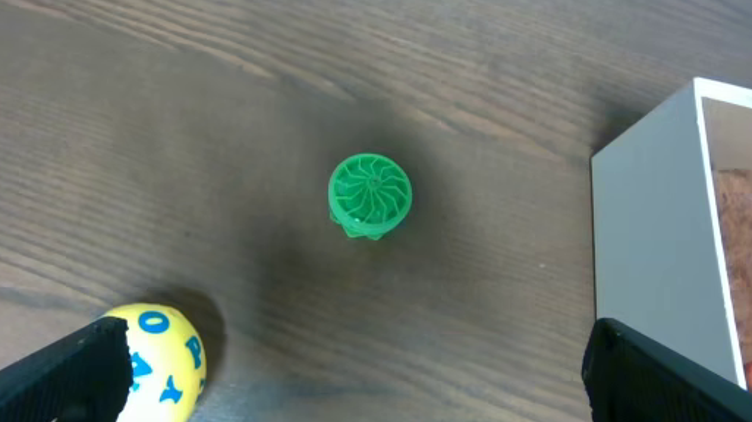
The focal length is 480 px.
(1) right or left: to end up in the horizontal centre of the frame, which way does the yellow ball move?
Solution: right
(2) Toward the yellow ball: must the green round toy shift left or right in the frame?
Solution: left
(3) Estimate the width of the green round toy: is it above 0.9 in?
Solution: yes
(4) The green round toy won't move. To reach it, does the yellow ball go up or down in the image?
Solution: up
